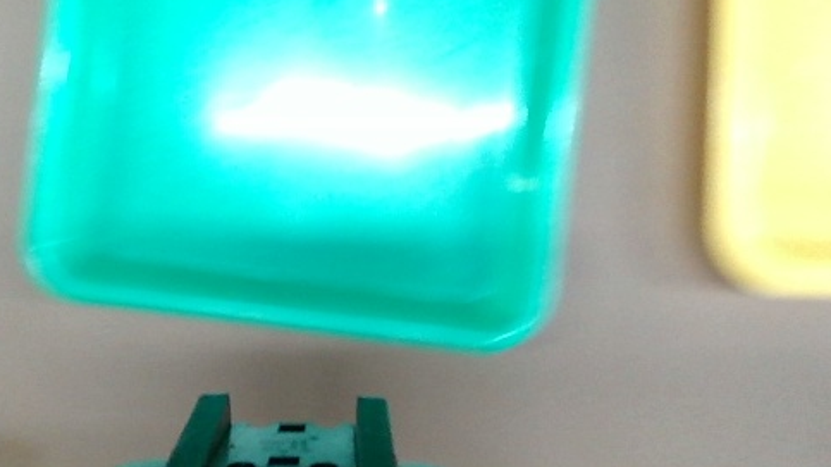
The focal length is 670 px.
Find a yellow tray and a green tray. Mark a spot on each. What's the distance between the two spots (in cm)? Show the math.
Yellow tray: at (795, 145), depth: about 33.3 cm
Green tray: at (307, 116), depth: about 33.9 cm
Difference in the image plane: about 24.8 cm
Depth difference = 33.9 - 33.3 = 0.6 cm
Straight-line distance = sqrt(difference in the image plane^2 + depth difference^2) = sqrt(24.8^2 + 0.6^2) = 24.8 cm
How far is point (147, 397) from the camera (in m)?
0.344
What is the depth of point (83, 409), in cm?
34.5
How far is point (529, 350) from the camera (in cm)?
34.0
